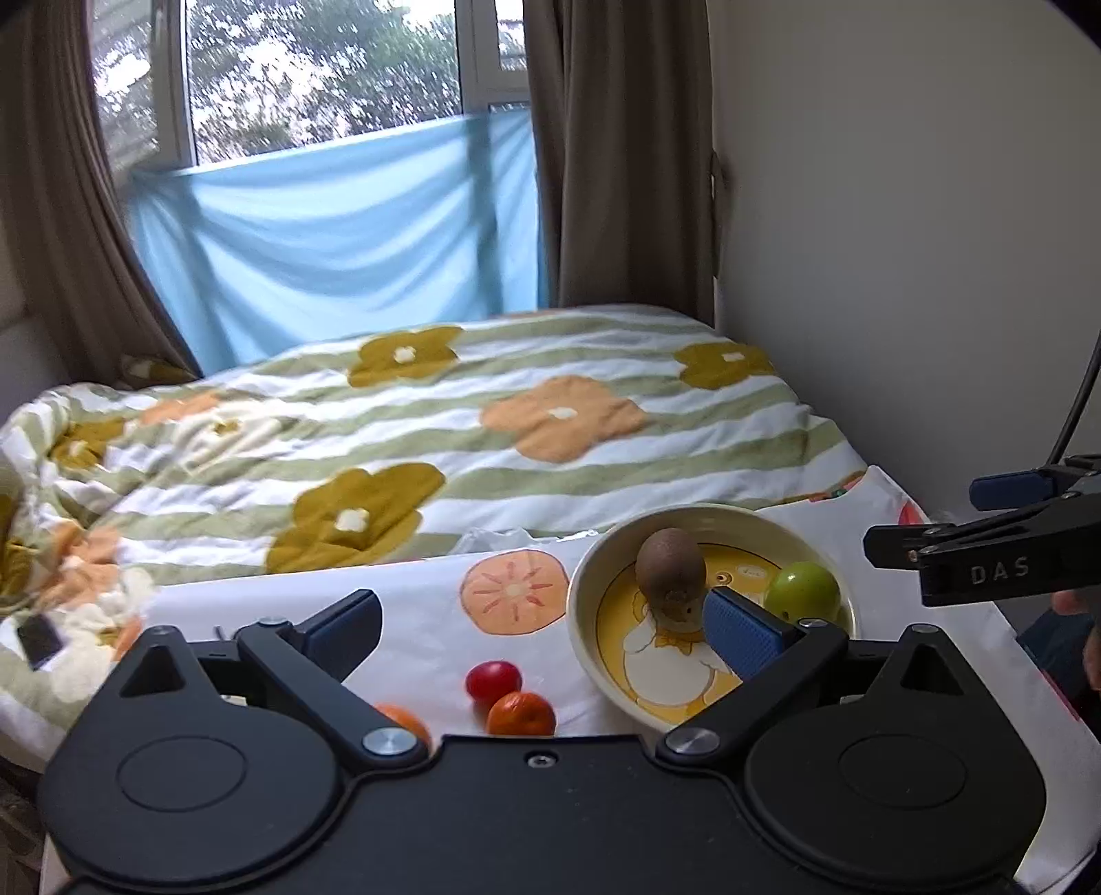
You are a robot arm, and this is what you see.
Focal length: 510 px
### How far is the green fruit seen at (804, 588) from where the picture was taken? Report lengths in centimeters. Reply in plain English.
Seen from the camera, the green fruit seen at (804, 588) lies at a depth of 30 centimeters.

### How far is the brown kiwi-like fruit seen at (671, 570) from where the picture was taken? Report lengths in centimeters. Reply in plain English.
Seen from the camera, the brown kiwi-like fruit seen at (671, 570) lies at a depth of 34 centimeters.

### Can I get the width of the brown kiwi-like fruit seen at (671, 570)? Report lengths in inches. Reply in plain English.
The real width of the brown kiwi-like fruit seen at (671, 570) is roughly 2 inches.

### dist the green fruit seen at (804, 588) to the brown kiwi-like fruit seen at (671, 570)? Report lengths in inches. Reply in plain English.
From the green fruit seen at (804, 588) to the brown kiwi-like fruit seen at (671, 570) it is 4 inches.

